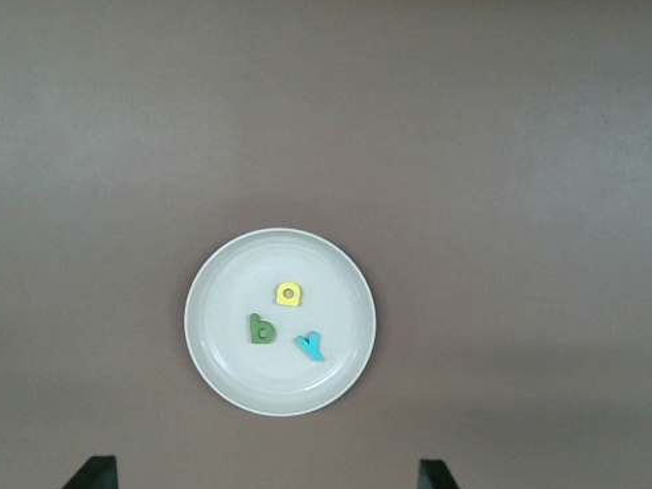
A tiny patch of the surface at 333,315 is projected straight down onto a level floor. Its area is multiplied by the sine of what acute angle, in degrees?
86

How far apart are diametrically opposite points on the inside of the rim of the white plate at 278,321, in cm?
19

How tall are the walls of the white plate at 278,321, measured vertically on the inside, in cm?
2

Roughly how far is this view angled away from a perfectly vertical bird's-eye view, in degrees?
2

